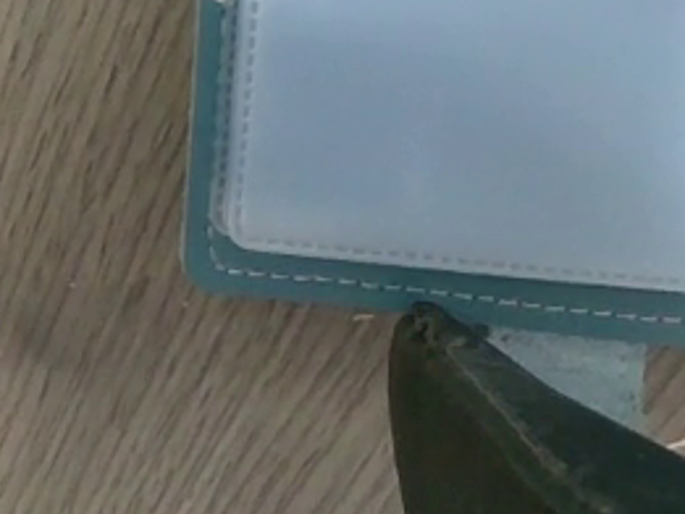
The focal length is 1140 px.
measured depth of the point at (633, 496)	9 cm
measured depth of the point at (185, 352)	16 cm
measured depth of the point at (660, 9)	12 cm
measured depth of the point at (342, 239)	14 cm
measured depth of the point at (263, 263)	14 cm
measured depth of the point at (111, 64)	14 cm
the point at (24, 51) camera range	13 cm
